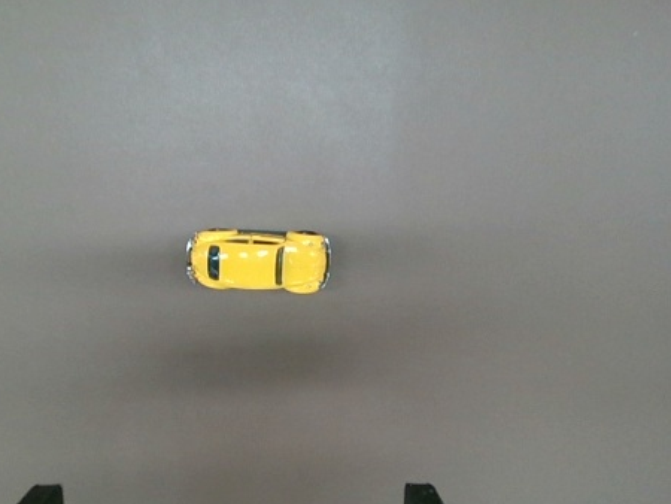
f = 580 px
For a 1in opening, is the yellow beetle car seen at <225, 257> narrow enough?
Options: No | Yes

No

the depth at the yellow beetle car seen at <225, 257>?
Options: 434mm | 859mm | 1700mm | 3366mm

434mm

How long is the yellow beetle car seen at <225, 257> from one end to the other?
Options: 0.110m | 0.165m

0.110m

